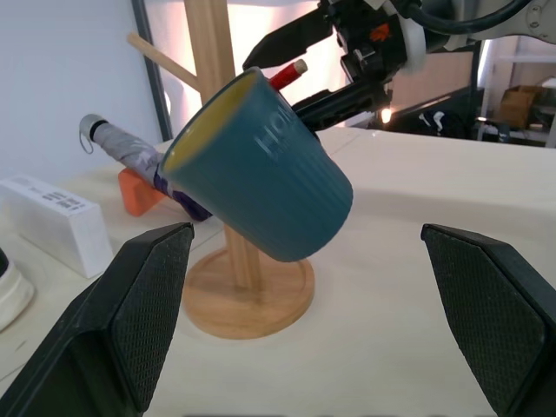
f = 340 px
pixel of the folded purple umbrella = (143, 166)
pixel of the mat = Mat not visible.
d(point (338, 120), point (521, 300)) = 7.2 inches.
